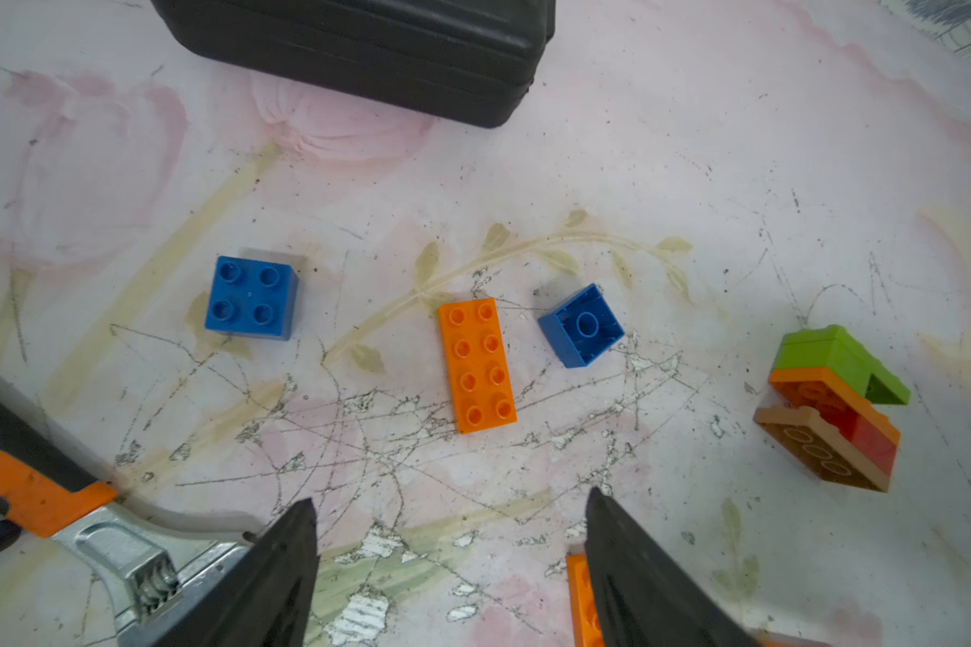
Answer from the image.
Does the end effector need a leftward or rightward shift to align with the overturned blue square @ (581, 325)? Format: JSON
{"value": "right"}

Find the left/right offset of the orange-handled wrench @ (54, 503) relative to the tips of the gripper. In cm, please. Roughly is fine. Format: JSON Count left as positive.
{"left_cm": 15}

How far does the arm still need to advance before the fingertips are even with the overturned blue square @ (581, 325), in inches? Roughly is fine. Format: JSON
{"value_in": 5}

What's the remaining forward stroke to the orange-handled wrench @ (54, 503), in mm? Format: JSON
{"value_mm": 32}

